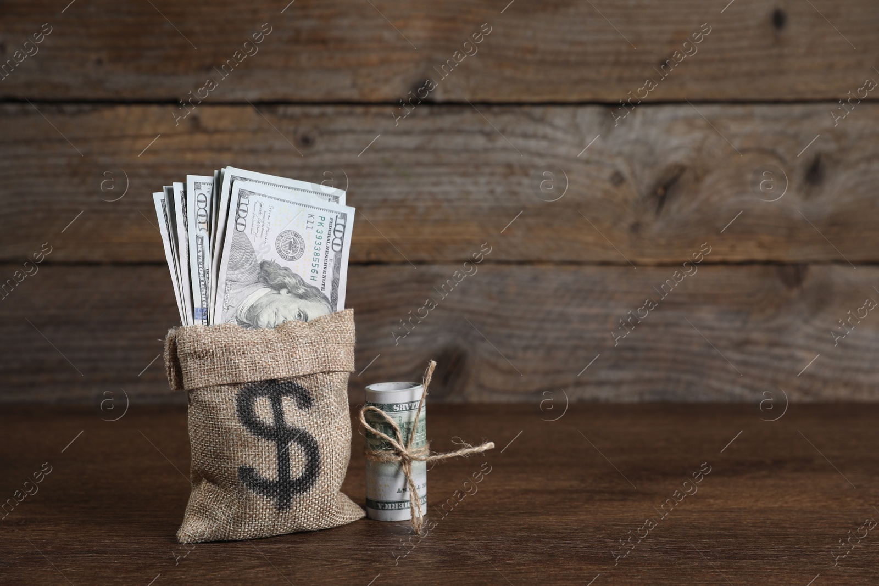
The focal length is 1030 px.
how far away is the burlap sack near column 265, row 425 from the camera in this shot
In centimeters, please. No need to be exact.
Its depth is about 51 centimeters.
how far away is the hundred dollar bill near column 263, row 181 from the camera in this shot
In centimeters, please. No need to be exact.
Its depth is about 53 centimeters.
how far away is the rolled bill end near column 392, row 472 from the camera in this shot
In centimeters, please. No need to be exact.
Its depth is about 53 centimeters.
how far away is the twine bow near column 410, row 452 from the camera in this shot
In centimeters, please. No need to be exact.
Its depth is about 53 centimeters.
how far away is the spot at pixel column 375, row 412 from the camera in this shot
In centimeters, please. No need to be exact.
Its depth is about 53 centimeters.
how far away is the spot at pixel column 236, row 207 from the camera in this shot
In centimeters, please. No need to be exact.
Its depth is about 52 centimeters.
